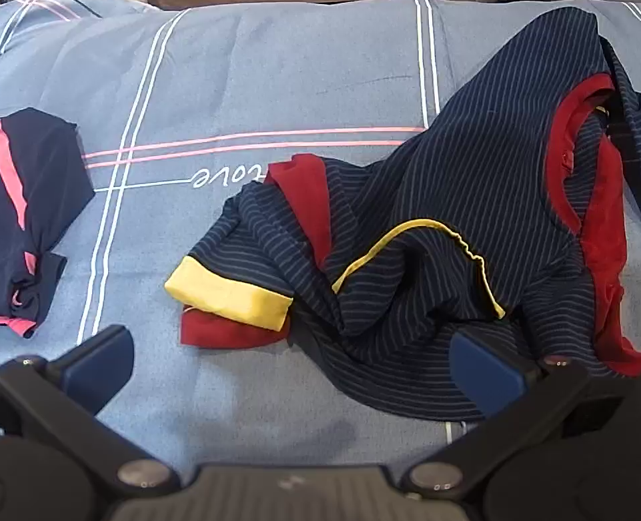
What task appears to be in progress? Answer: Apparently handling or folding clothes
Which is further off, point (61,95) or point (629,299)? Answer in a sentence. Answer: Between point (61,95) and point (629,299), the one lying at greater depth is point (61,95).
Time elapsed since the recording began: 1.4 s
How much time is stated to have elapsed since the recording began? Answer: The stated elapsed time is 1.4 seconds.
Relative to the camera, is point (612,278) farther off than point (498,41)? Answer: No.
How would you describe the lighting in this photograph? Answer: Even, moderately bright lighting
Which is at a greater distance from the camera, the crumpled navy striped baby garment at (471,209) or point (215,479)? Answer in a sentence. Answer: Comparing how far the crumpled navy striped baby garment at (471,209) and point (215,479) are from the camera, the farther is the crumpled navy striped baby garment at (471,209).
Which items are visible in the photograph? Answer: Two dark garments, a blue sheet with white and pink lines, and a two-fingered gripper are visible.
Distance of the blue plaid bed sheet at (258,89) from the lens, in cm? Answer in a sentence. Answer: The range from the camera to the blue plaid bed sheet at (258,89) is 48.7 cm.
